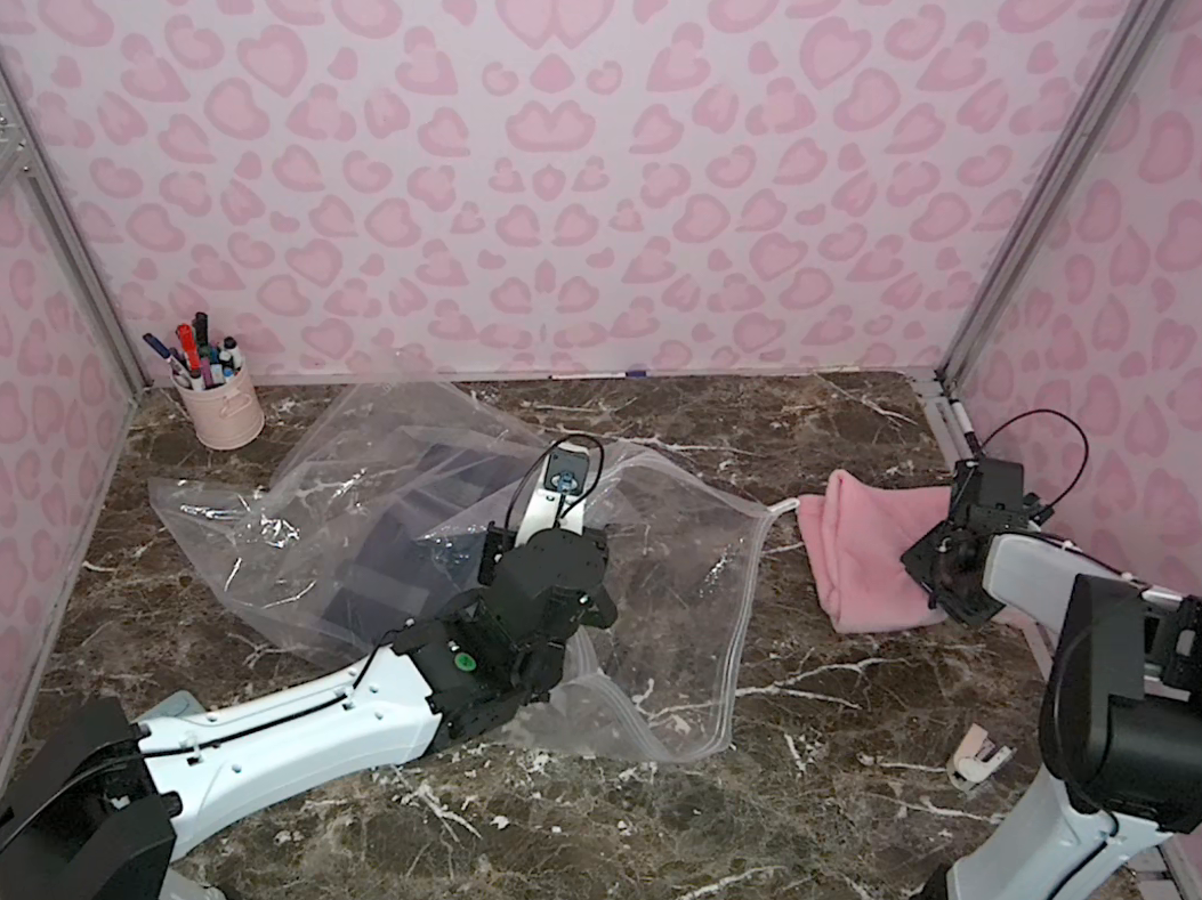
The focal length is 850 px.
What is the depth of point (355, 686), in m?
0.531
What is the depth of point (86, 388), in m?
1.155
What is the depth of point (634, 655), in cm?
95.9
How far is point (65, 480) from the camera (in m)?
1.101
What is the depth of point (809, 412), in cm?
119.8
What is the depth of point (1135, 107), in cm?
91.8
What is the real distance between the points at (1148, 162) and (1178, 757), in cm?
70.7
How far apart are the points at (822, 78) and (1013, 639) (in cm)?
66.7
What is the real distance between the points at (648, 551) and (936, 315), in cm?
54.9
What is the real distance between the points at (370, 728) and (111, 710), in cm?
14.6
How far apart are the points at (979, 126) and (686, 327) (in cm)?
42.1
